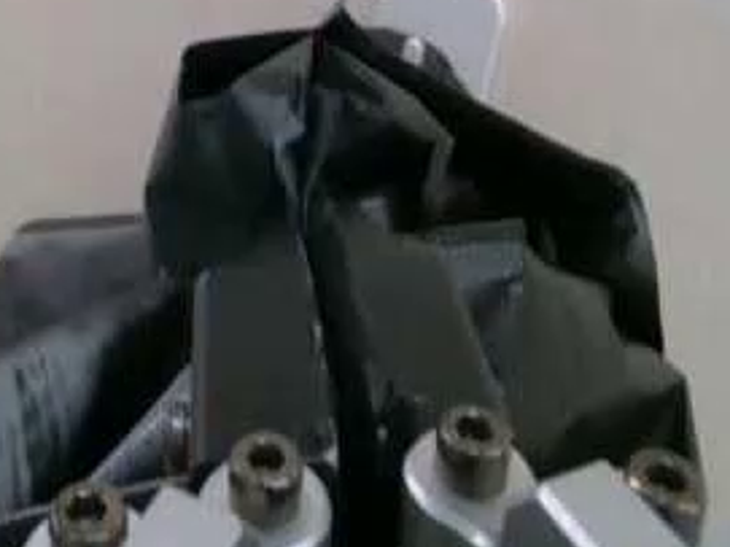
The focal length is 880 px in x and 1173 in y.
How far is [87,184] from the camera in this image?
40.0 cm

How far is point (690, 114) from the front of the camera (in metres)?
0.348

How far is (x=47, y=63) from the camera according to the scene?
1.325ft

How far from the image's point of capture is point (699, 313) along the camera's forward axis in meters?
0.348

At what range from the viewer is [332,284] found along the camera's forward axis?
113mm

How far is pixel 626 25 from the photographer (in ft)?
1.155
